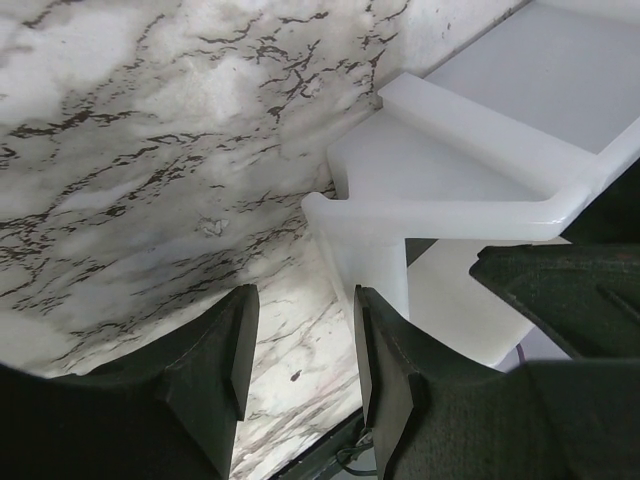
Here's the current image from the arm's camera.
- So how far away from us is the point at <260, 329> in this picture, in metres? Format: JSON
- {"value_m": 0.186}
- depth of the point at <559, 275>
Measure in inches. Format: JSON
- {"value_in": 4.7}
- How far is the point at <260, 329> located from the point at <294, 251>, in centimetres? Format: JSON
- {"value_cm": 4.5}
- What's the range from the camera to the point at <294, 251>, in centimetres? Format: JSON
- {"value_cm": 16.8}
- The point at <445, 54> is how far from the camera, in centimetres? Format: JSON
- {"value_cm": 15.7}
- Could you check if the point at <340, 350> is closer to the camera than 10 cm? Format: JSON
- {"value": false}
